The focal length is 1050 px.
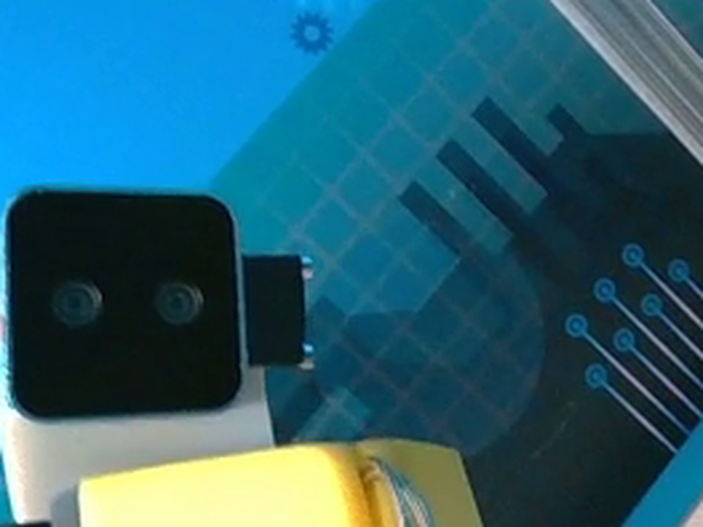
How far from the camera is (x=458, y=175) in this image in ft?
2.576

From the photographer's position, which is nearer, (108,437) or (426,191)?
(108,437)

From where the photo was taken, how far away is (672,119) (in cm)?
81.9

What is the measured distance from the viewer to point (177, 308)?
0.196 meters

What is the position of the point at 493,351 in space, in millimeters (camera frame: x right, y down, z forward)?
(108, 67, 788)

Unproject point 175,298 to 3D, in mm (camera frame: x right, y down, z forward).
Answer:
(-32, 7, 196)

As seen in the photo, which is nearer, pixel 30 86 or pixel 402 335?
pixel 30 86

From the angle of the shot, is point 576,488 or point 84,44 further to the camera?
point 576,488

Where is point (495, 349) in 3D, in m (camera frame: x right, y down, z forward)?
(0.110, 0.065, 0.788)

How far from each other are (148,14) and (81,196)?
22.50 inches

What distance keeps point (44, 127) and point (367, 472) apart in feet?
2.132

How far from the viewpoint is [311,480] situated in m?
0.110

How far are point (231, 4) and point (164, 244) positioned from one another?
0.582 meters

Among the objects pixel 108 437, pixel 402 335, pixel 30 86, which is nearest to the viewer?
pixel 108 437

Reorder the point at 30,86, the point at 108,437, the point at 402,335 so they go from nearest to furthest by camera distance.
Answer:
1. the point at 108,437
2. the point at 30,86
3. the point at 402,335

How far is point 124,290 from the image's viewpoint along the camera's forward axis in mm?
193

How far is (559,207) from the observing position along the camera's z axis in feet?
2.637

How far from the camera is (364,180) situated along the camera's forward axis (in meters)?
0.769

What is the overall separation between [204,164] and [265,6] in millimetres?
120

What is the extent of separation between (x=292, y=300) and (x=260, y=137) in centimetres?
55.2

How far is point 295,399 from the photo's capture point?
75.0 cm

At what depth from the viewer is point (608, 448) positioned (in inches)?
31.84

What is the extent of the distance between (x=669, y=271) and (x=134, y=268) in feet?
2.286
